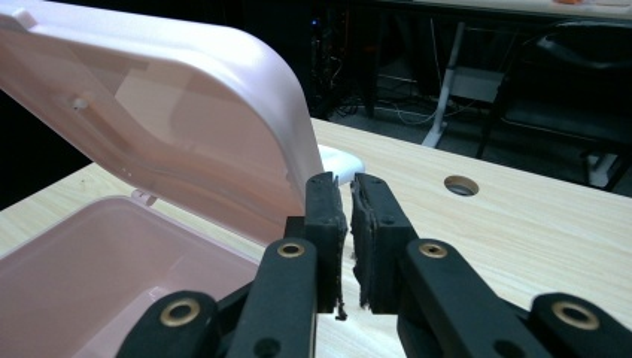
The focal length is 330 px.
Need to know the nearer one: point (404,94) or point (509,267). Answer: point (509,267)
Give the 3D distance separating point (465,173) and point (404,94). In cm, please. A rough figure will do. Answer: 185
Where along the depth axis is point (272,175), counting from the camera in cm? A rough figure will do. Answer: 18
Point (509,267) is how far from point (492,115) in cm? A rough figure will do. Answer: 96
